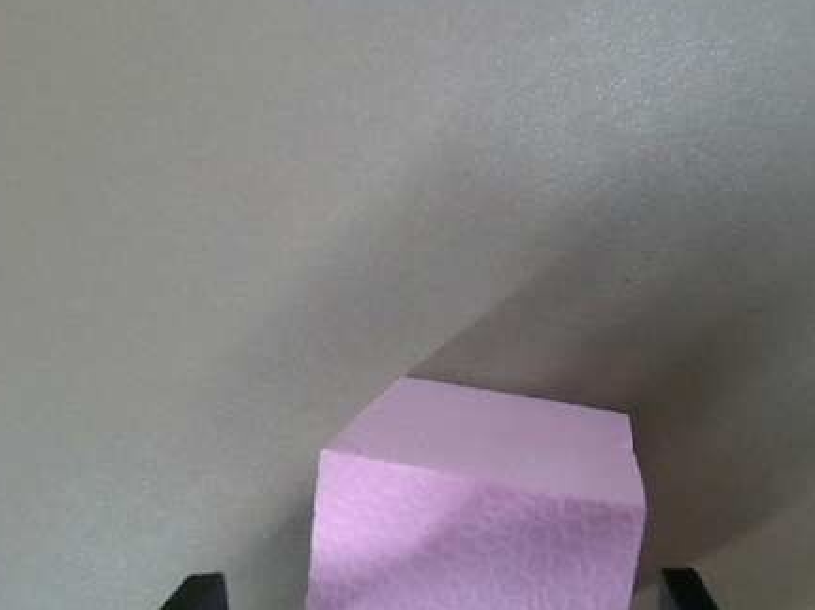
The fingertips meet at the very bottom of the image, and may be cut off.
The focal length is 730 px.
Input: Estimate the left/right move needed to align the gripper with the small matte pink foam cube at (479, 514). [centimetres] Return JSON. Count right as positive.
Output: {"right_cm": 0.8}
